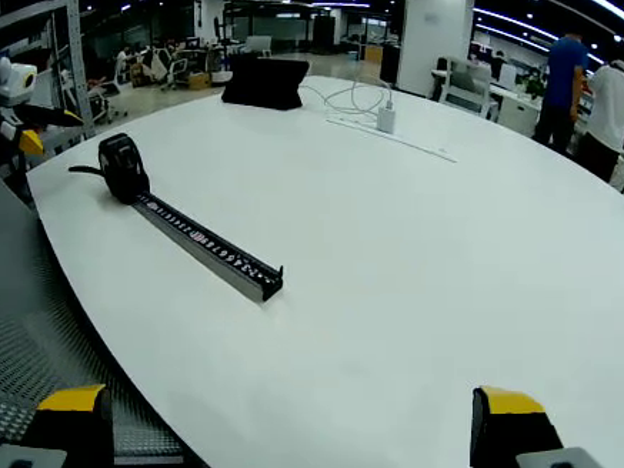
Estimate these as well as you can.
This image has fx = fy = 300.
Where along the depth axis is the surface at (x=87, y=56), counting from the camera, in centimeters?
331.5

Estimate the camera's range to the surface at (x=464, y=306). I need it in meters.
0.260

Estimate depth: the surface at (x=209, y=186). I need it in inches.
15.5

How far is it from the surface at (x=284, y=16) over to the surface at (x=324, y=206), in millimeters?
6537

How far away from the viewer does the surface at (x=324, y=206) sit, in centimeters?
37.2

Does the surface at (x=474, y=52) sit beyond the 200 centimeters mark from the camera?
Yes.

